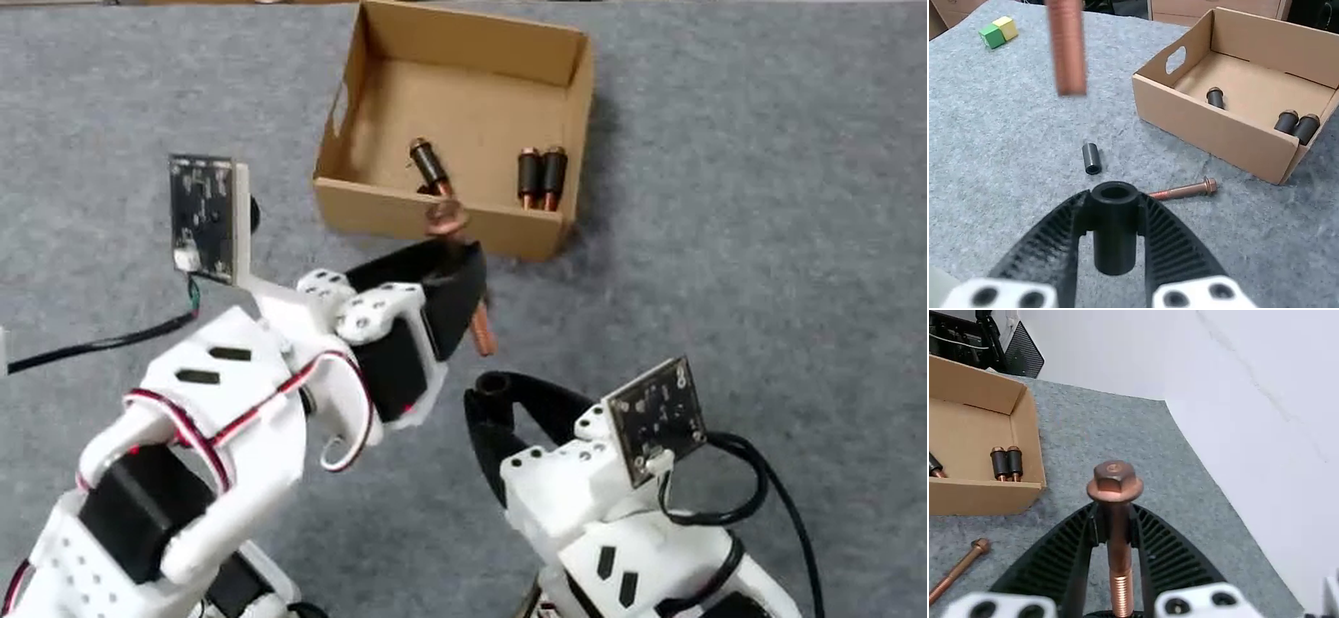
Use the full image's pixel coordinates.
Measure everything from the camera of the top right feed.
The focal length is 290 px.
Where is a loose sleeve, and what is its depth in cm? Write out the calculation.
Position in the image: (1091, 158)
Endpoints: (1089, 143), (1094, 174)
Size in the image = √((1094 − 1089)² + (174 − 143)²) = 31 px
Physical size ≈ 3.6 cm
Distance from the camera = focal length × physical size ÷ size in the image = 290 × 3.6 ÷ 31 = 33.7 cm
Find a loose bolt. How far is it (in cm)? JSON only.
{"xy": [1183, 189], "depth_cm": 28.2}
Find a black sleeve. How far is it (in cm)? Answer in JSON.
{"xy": [1115, 230], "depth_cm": 12.1}
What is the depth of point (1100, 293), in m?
0.240
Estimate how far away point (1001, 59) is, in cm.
49.4
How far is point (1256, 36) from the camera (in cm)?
36.5
